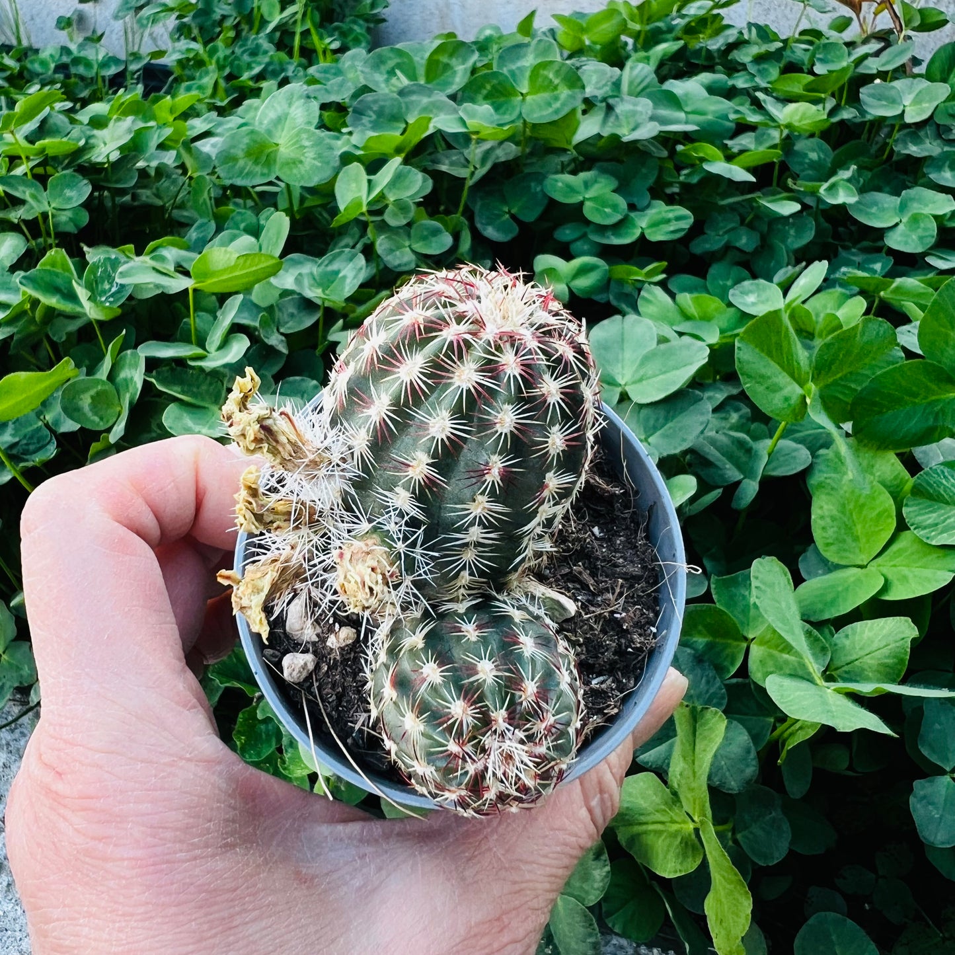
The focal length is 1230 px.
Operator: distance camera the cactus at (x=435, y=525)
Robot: 0.185 metres
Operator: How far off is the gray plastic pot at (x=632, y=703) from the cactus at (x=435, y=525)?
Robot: 0.048 metres
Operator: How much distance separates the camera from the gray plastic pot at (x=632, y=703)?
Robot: 0.203 metres
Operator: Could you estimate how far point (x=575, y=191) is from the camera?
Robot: 0.292 metres
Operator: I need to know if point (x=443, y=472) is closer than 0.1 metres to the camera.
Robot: No
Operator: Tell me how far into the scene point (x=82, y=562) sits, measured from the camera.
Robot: 0.205 metres
